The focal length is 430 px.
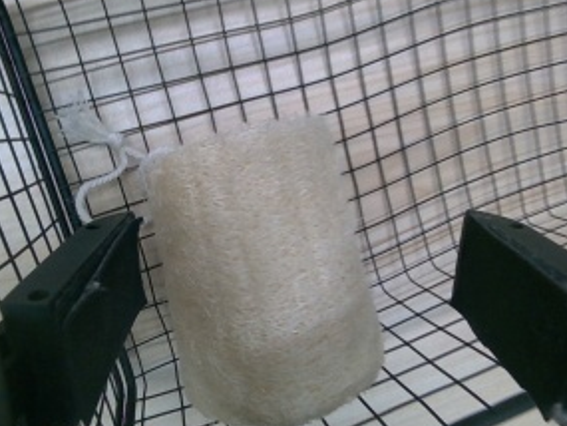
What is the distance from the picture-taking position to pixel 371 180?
0.187 m

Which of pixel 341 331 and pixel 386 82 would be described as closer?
pixel 341 331

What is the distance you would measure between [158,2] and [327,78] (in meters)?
0.069

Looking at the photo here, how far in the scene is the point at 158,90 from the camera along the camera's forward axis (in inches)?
6.10

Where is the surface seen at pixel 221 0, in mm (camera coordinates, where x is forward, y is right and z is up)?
(156, -23, 78)

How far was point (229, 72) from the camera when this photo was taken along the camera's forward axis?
0.162 m

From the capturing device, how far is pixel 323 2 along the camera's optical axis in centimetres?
16.8

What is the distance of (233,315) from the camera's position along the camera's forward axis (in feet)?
0.363

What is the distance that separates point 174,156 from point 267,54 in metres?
0.075

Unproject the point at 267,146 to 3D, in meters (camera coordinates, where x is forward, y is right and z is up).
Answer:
(0.110, -0.004, 0.017)

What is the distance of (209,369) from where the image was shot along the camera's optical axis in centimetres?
11.6

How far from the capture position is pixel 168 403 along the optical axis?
17.5 centimetres

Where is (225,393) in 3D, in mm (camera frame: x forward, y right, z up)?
(115, -16, -48)

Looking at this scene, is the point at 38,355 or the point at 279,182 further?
the point at 279,182

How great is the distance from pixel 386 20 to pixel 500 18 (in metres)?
0.055

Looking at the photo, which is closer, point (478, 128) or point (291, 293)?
point (291, 293)

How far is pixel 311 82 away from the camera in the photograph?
0.563 ft

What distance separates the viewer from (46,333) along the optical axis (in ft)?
0.192

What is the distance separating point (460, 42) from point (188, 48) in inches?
4.57

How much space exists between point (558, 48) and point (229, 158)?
0.179 metres

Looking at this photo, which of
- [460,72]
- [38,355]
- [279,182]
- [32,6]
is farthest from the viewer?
[460,72]

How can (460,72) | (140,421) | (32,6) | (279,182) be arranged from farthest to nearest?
(460,72), (140,421), (32,6), (279,182)

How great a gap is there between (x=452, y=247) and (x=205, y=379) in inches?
5.25
